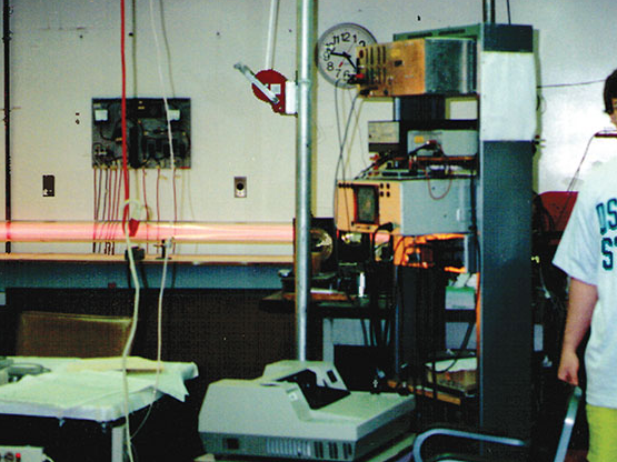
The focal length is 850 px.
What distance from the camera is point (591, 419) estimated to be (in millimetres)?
2391

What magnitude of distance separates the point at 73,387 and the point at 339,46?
3.54 m

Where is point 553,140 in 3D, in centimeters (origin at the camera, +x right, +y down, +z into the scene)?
(156, -58, 535)

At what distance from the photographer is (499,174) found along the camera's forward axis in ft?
8.83

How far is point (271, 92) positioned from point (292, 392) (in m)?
1.35

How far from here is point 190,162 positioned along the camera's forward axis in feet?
19.0

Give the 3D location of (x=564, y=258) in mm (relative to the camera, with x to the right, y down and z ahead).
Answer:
(773, 82, 2527)

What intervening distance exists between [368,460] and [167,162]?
3.78m

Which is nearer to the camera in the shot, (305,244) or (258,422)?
(258,422)

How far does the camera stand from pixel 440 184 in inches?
118

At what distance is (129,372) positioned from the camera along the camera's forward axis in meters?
2.81

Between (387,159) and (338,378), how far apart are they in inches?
47.4

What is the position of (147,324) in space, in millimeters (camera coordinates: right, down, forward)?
(-976, 571, 5225)

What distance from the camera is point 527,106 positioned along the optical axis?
2.68 meters

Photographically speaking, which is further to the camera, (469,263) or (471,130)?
(471,130)

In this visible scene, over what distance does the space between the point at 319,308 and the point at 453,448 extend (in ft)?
3.45

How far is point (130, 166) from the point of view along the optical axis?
583 cm

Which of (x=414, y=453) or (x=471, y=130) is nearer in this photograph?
(x=414, y=453)

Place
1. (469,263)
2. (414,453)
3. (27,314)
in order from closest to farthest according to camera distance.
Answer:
(414,453) → (469,263) → (27,314)

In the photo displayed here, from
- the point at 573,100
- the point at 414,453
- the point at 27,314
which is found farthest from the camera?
the point at 573,100

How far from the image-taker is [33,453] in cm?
237

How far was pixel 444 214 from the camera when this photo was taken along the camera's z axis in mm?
3008

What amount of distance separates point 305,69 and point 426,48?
0.65m
